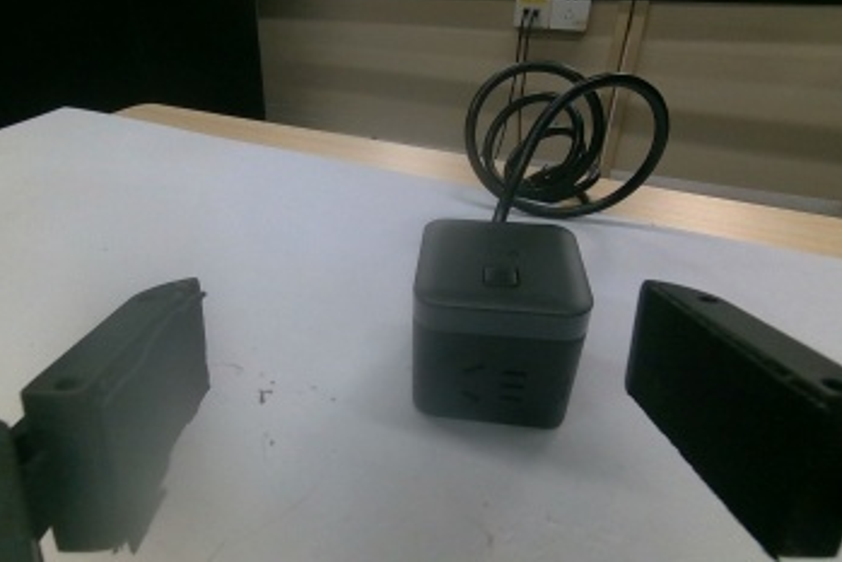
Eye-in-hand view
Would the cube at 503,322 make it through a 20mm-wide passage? no
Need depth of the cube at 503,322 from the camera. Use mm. 172mm
